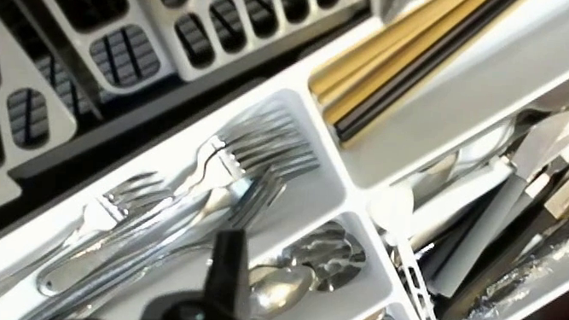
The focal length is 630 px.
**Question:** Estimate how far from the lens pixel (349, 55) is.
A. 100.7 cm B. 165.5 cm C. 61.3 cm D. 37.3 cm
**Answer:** D

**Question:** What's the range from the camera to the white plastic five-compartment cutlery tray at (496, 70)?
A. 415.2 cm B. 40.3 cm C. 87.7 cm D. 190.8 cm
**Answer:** B

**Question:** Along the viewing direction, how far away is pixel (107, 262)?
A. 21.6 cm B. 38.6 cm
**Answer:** B

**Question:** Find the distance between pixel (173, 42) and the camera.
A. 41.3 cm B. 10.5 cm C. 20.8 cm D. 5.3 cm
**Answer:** C

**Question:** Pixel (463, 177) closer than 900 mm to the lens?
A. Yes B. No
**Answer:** A

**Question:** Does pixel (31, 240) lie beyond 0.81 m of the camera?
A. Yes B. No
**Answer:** B

